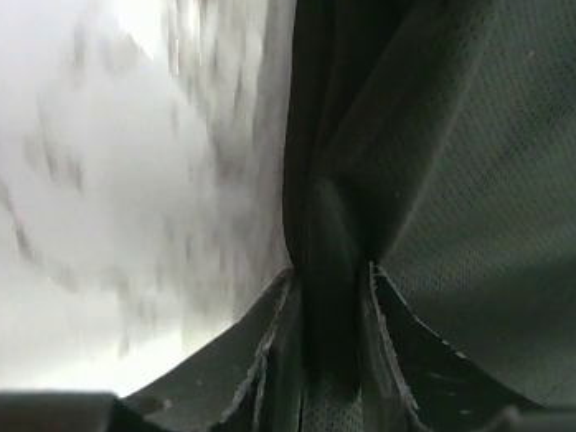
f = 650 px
Depth to point (x=231, y=375), please.
A: 8.7 cm
B: 5.3 cm
A
What's the depth to point (x=70, y=122)?
A: 11.0 cm
B: 3.6 cm
C: 19.2 cm
D: 6.3 cm
A
More than 9 cm between the camera and point (x=53, y=332)?
A: Yes
B: No
A
